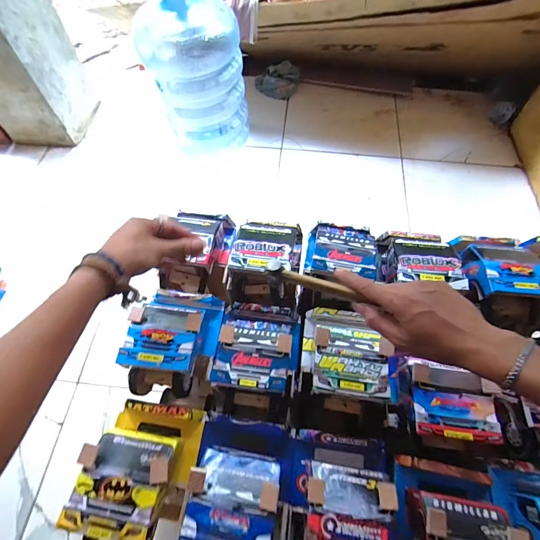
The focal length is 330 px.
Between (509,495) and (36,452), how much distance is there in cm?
84.7

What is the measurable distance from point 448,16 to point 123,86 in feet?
3.674

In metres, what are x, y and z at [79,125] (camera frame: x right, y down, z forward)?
(-0.650, -0.492, 1.108)

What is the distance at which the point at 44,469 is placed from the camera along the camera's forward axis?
673 mm

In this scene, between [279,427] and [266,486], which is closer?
[266,486]

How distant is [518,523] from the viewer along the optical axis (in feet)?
1.346

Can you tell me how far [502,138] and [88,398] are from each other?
54.71 inches

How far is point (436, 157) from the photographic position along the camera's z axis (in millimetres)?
1055

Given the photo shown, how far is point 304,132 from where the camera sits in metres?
1.128

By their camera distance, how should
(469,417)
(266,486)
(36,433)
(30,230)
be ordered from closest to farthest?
(266,486) < (469,417) < (36,433) < (30,230)

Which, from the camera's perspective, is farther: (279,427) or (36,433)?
(36,433)

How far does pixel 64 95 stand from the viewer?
1.032m

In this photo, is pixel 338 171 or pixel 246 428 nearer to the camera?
pixel 246 428

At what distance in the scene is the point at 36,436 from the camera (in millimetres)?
688

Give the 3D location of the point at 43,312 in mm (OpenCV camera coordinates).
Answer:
(-196, 37, 281)

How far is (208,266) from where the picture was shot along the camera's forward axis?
0.534 meters

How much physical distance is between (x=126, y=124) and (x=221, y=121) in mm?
457

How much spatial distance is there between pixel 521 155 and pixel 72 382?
4.637 ft

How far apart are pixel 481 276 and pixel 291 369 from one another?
0.338 m

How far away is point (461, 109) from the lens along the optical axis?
1114 millimetres

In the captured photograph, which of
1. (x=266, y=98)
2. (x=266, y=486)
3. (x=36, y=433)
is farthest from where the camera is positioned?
(x=266, y=98)

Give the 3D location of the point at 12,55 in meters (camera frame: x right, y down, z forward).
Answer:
(-0.672, -0.560, 0.850)

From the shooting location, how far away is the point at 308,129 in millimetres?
1135
